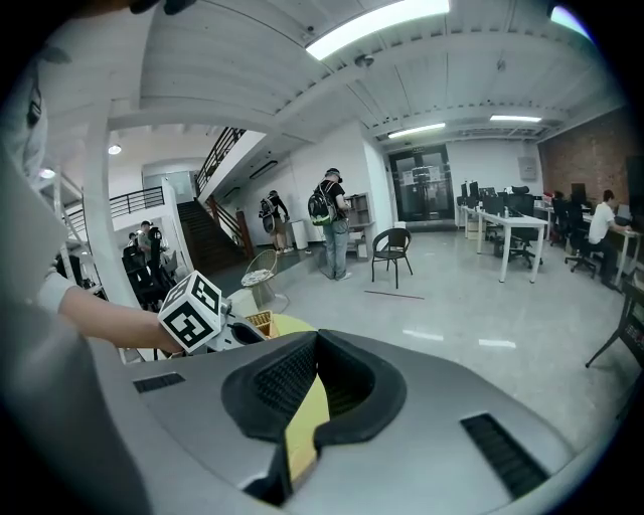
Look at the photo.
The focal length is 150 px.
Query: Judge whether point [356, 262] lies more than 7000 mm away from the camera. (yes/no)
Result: No
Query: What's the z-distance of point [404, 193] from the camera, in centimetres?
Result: 437.7
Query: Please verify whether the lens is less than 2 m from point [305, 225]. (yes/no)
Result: No
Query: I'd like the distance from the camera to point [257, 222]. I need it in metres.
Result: 5.112
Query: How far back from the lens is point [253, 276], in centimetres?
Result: 181.4
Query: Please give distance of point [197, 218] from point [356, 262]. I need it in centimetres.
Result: 533.6
